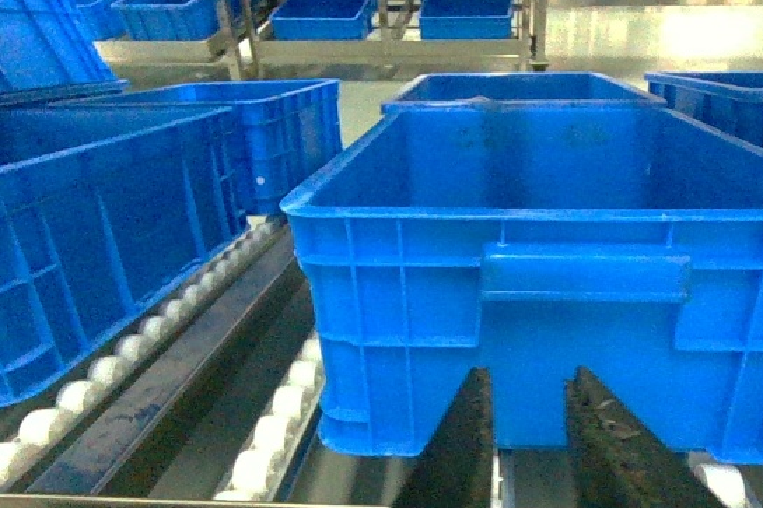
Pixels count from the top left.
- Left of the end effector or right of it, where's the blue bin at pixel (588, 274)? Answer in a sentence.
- The lateral correction needed for the blue bin at pixel (588, 274) is to the right.
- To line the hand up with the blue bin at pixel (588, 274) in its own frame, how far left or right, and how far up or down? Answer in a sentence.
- The in-plane displacement from the gripper axis to the blue bin at pixel (588, 274) amounts to 0.051 meters to the right and 0.063 meters down.
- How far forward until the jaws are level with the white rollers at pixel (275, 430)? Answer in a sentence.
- The along-axis distance from the fingertips to the white rollers at pixel (275, 430) works out to 0.203 meters.
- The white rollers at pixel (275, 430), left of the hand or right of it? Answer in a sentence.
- Measured against the claw, the white rollers at pixel (275, 430) lies left.
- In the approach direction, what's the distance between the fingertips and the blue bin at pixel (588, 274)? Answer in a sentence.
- The blue bin at pixel (588, 274) lies ahead of the gripper tips, along the gripper axis, by 0.163 meters.
